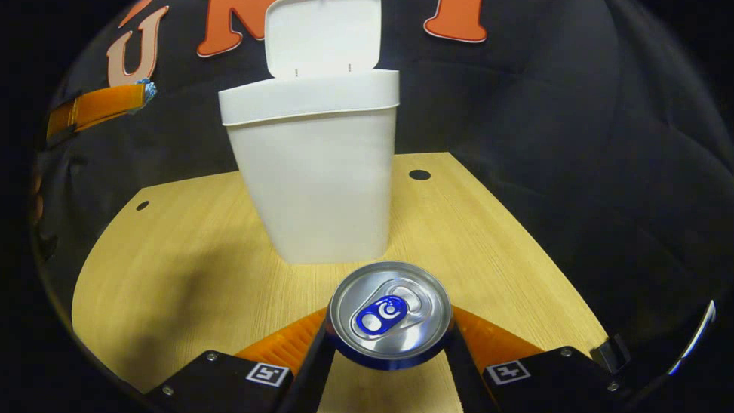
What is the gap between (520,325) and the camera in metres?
0.218

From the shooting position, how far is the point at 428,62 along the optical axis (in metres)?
0.444

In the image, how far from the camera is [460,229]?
388 mm

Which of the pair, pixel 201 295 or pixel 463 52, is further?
pixel 463 52

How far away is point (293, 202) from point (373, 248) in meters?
0.133

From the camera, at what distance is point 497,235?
1.197 feet

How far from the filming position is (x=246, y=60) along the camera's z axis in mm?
375

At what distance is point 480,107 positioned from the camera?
552mm

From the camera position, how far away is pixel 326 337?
0.361 feet

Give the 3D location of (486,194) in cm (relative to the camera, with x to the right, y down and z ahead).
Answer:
(25.9, -3.0, 47.5)

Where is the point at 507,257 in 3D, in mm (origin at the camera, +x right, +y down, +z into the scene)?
(216, 91, 319)

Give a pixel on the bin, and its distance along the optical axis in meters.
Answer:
(319, 171), 0.244 meters

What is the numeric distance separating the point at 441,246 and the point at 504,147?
0.454 metres

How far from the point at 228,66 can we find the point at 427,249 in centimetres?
58.0

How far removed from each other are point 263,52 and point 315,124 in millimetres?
363

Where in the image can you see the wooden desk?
(171, 261)

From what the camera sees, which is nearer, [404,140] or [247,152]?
[247,152]

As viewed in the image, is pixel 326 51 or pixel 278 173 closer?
pixel 278 173

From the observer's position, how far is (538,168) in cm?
54.9

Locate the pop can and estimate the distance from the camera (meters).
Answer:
(389,312), 0.105 meters

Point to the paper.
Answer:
[147, 89]
